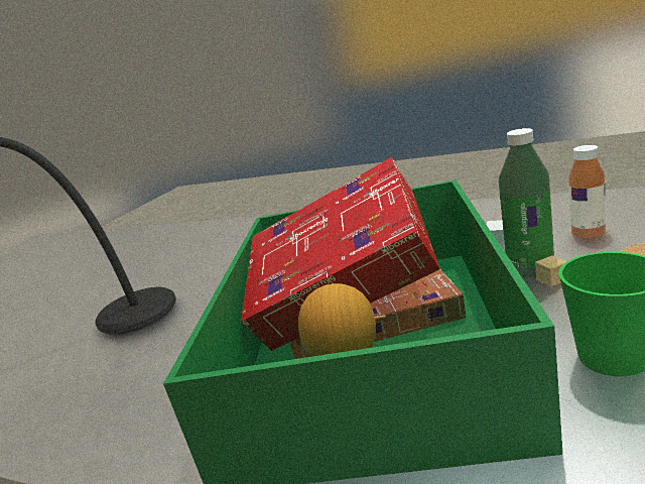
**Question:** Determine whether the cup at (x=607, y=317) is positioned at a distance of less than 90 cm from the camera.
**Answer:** yes

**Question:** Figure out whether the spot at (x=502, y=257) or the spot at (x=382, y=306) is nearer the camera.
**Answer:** Weighing the spot at (x=382, y=306) against the spot at (x=502, y=257) for camera distance, the nearer is the spot at (x=502, y=257).

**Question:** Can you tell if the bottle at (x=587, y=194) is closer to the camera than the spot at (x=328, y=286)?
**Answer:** no

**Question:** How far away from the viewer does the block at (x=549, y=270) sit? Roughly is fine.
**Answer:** The estimated depth of the block at (x=549, y=270) from the camera is 63 cm.

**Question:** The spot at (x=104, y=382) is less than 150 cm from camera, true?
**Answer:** yes

